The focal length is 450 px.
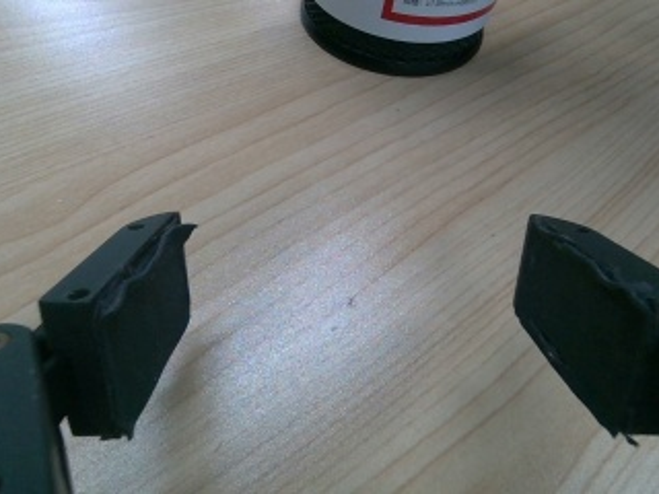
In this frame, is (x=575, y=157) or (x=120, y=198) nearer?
(x=120, y=198)

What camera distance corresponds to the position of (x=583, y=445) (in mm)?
111

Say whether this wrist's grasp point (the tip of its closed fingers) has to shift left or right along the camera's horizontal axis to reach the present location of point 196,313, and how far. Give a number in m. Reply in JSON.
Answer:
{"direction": "left", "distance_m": 0.045}

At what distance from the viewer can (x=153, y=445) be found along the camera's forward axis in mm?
101

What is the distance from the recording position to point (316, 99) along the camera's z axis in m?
0.17

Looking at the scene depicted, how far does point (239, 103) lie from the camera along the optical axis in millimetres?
166

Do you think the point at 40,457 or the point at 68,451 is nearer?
the point at 40,457

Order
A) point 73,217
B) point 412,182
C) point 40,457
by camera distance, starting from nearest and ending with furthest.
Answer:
point 40,457
point 73,217
point 412,182

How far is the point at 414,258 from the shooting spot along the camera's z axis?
0.448 ft

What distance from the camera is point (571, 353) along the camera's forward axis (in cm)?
8.6

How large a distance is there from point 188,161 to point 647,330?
131 mm

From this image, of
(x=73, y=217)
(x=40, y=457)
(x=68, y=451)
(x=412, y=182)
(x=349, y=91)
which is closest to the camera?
(x=40, y=457)

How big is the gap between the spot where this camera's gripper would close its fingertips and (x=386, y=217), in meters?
0.04

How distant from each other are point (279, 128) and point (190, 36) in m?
0.07

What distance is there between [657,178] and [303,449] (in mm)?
161

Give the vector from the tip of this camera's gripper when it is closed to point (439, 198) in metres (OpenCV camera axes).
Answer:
(0.028, -0.018, 0.039)

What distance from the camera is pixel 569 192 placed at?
0.16m

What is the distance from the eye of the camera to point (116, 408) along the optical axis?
2.74 inches

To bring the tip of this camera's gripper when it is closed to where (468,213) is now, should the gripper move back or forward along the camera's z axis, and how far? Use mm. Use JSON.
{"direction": "forward", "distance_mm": 37}

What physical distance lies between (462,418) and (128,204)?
0.371ft

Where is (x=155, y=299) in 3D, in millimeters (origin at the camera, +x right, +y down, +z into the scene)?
(-33, 10, 83)

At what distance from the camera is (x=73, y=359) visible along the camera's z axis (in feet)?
0.22

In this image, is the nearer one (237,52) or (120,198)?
(120,198)

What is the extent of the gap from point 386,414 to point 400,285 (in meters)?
0.04

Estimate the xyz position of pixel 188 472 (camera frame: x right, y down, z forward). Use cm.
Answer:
(-3.2, 5.1, 9.9)

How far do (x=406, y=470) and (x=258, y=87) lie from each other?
14.0 cm

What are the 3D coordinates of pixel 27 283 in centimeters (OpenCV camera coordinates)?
(-8.2, 1.0, 11.9)
